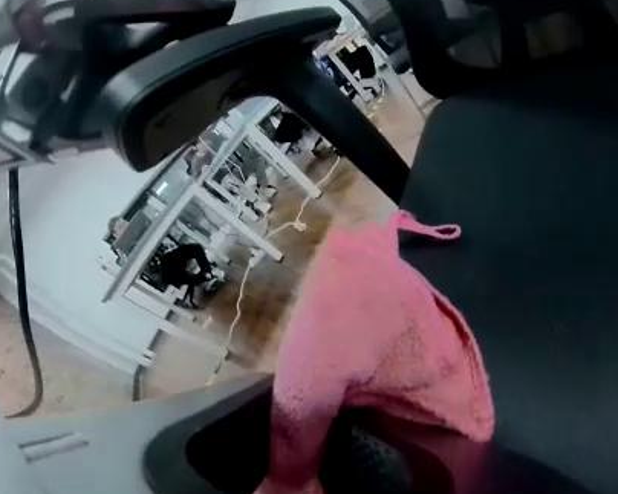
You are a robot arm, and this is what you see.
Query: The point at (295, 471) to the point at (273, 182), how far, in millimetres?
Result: 2937 mm
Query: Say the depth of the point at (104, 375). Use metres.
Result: 2.031 m
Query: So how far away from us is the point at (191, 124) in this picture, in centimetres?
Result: 13.8 cm
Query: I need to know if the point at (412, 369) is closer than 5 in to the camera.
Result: yes
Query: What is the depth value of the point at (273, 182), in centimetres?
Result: 283.3 cm
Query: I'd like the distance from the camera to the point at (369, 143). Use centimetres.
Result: 21.1 cm
